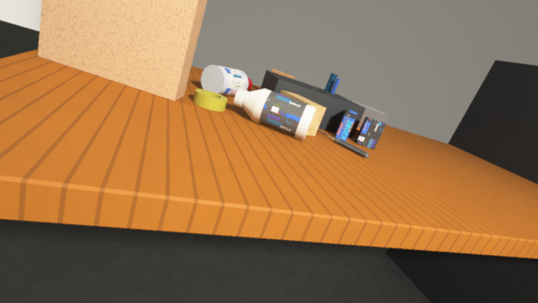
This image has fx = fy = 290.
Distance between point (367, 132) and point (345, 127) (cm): 5 cm
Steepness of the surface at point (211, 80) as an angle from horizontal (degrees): 90°
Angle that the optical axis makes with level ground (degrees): 18°
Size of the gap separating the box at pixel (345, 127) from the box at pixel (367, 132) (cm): 2 cm
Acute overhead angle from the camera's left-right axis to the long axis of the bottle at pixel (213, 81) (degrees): 61°
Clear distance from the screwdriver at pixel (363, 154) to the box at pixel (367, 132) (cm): 8 cm
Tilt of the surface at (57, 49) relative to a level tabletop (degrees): 90°
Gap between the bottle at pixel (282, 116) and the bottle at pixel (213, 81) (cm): 7 cm
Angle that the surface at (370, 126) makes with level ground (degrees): 90°
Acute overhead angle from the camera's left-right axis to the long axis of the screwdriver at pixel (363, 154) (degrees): 42°
